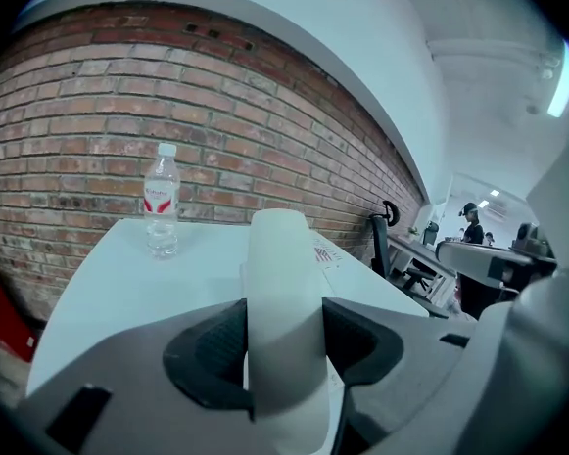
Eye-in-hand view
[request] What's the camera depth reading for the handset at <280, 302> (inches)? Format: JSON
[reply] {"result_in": 3.0}
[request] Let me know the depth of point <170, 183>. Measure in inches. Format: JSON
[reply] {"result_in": 8.6}
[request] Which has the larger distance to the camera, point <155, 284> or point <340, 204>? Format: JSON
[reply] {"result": "point <340, 204>"}
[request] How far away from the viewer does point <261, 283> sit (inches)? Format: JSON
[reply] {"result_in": 3.3}
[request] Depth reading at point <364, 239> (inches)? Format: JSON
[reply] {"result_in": 45.7}
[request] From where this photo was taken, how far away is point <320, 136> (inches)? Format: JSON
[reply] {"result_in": 22.4}
